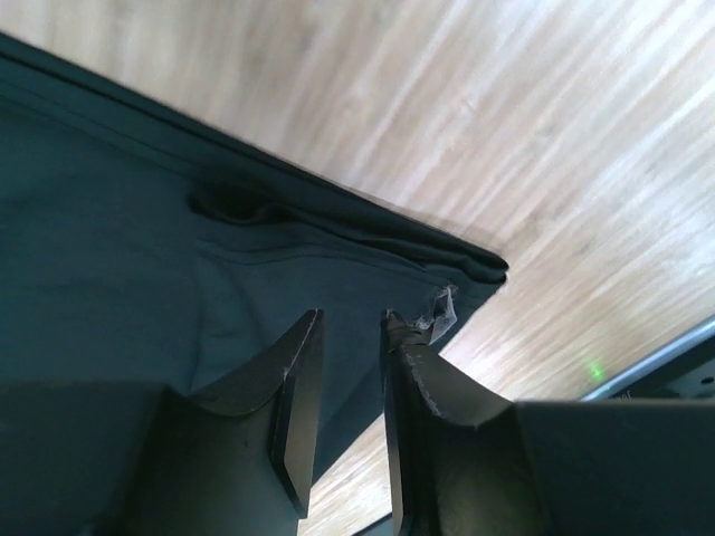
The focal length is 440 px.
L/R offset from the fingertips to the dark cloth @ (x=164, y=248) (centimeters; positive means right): -8
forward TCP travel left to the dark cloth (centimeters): 4
